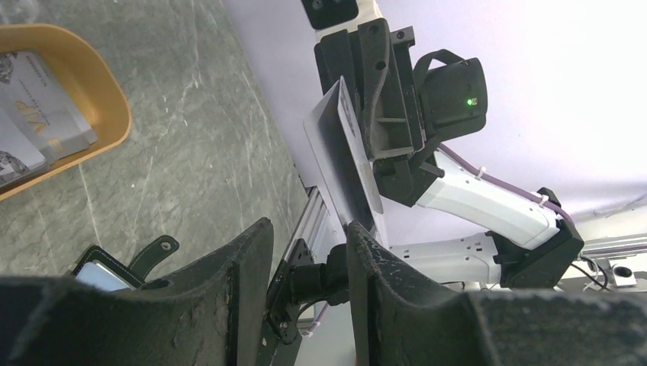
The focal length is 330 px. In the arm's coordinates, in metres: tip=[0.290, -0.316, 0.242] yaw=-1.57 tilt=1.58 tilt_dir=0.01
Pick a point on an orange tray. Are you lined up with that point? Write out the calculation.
Orange tray: pixel (77, 65)
Spot straight below the gripper: (6, 299)
Error right in the picture ≈ -0.064 m, ignoring height (the point only appears right of the landing spot because of the viewpoint)
Error up in the picture ≈ 0.183 m
Picture right, in the arm's axes = (cos(yaw), sin(yaw)) = (cos(-1.57), sin(-1.57)) = (0.001, -1.000)
Picture up, in the arm's axes = (-sin(yaw), cos(yaw)) = (1.000, 0.001)
Move = error right * picture right + error up * picture up = -0.064 * (0.001, -1.000) + 0.183 * (1.000, 0.001) = (0.183, 0.064) m
Goal = tip + move = (0.290, -0.316) + (0.183, 0.064) = (0.473, -0.252) m
Distance to move = sqrt(0.183^2 + 0.064^2) = 0.194 m
Lined up (within 0.02 m)? 0.194 >= 0.02, so no
